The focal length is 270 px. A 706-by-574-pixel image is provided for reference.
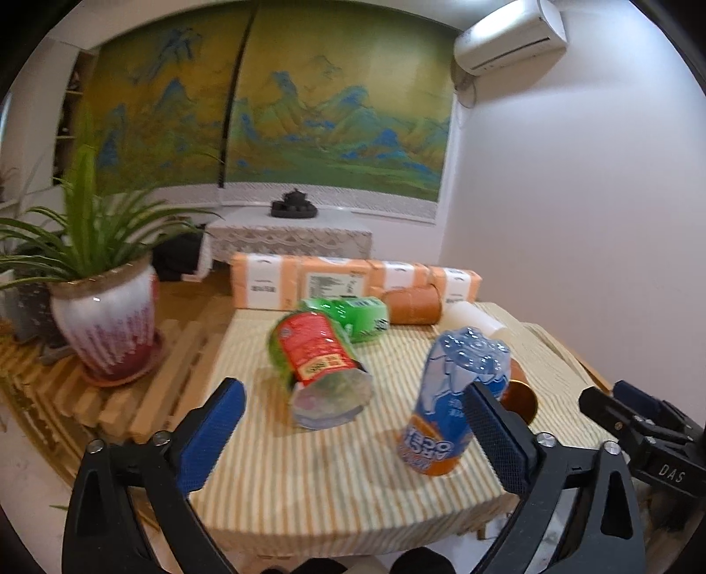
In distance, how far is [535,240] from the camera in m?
1.05

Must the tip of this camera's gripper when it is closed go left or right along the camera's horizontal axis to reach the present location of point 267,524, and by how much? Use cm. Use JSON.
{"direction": "left", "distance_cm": 6.5}

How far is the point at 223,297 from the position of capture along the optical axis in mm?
1108

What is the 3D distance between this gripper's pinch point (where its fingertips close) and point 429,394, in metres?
0.08

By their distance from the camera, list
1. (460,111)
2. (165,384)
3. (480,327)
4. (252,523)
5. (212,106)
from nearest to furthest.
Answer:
(252,523)
(165,384)
(480,327)
(212,106)
(460,111)

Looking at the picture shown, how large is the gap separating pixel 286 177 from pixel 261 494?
175.9cm

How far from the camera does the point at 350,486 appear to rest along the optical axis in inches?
7.42

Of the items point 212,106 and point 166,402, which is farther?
point 212,106

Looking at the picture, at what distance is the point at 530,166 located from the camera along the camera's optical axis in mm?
1020

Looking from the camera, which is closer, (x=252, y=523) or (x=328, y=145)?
(x=252, y=523)

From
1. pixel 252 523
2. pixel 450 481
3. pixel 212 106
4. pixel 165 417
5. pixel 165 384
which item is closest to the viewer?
pixel 252 523

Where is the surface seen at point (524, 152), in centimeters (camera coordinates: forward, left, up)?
(104.1, -87.4, 76.5)

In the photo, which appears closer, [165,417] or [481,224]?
[165,417]

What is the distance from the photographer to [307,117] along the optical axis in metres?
1.44

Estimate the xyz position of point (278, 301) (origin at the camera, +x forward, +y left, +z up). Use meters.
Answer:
(0.437, 0.125, -0.002)

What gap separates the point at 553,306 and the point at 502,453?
1.20 m

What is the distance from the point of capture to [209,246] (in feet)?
3.35

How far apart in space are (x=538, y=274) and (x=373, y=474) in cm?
121.4

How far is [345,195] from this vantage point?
67.36 inches

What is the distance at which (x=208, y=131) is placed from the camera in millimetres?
1332

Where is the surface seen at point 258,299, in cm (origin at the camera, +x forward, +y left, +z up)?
(43.0, 15.8, 0.2)

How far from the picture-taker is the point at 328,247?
1104mm

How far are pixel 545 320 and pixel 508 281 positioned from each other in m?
0.32

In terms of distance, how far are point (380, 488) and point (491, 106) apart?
190.3 centimetres

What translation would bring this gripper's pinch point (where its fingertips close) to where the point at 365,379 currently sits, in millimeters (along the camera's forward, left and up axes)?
(101, -10, -34)

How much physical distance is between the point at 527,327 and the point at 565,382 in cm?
24.1

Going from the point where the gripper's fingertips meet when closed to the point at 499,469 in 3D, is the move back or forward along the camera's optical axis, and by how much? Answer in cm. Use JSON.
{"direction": "back", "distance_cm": 6.1}
